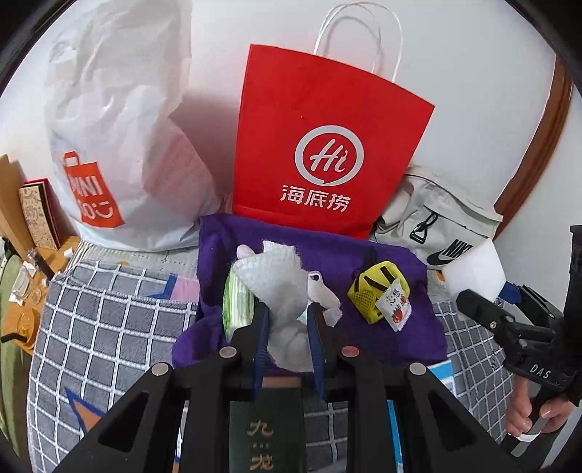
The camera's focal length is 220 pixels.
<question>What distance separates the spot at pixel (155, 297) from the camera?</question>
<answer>~249mm.</answer>
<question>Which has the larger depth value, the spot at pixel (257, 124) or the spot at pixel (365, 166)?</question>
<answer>The spot at pixel (365, 166).</answer>
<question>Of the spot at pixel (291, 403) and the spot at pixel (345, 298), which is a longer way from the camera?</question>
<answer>The spot at pixel (345, 298).</answer>
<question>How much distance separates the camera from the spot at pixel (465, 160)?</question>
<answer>~364mm.</answer>
